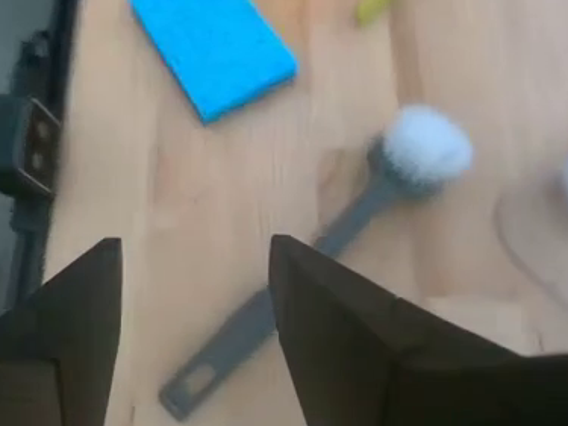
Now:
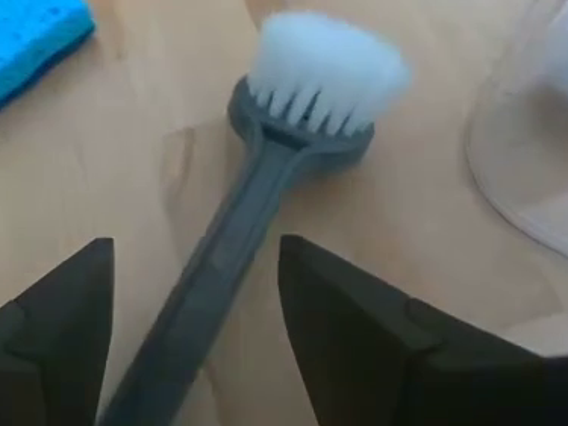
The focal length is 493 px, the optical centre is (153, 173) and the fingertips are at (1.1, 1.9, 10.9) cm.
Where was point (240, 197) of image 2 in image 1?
[361, 201]
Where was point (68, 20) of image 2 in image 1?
[285, 73]
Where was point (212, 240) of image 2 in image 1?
[343, 217]
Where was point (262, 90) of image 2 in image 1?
[390, 150]
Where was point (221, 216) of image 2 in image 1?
[351, 207]
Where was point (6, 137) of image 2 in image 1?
[234, 129]
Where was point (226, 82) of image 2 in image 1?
[371, 126]
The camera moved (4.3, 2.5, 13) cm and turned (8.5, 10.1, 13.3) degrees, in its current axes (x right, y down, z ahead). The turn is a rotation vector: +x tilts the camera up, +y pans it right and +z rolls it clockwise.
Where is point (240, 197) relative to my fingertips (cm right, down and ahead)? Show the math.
In image 1: (361, 201)
Lens distortion: small, but the point shifts too little to triangulate reliably
Depth by eye: about 12.1 cm
Right of the camera = (x - centre x) * depth / focal length = (240 - 153) * 12.1 / 493 = 2.1 cm
Down from the camera = (y - centre y) * depth / focal length = (197 - 173) * 12.1 / 493 = 0.6 cm
Offset = (right, down, depth) - fingertips = (2.1, 0.6, 12.1) - (1.1, 1.9, 10.9) = (1.0, -1.3, 1.2) cm
Between the fingers? no
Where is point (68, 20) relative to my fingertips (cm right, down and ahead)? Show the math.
In image 1: (285, 73)
Lens distortion: small
Corrected for the turn = (285, 73) rotated by (-8.5, -10.1, -13.3) degrees = (177, 132)
Shift in y = 132 - 20 = 112 px
Pixels from centre = 132 - 173 = -41 px
Depth = (focal length * move down - pixels from centre * move ahead) / shift = (493 * 2.5 - (-41) * 13) / 112 = (1232.5 - (-533)) / 112 = 1765.5 / 112 = 15.8 cm
Right of the camera = (x - centre x) * depth / focal length = (68 - 153) * 15.8 / 493 = -2.7 cm
Down from the camera = (y - centre y) * depth / focal length = (20 - 173) * 15.8 / 493 = -4.9 cm
Offset = (right, down, depth) - fingertips = (-2.7, -4.9, 15.8) - (1.1, 1.9, 10.9) = (-3.8, -6.8, 4.9) cm
Between the fingers? no
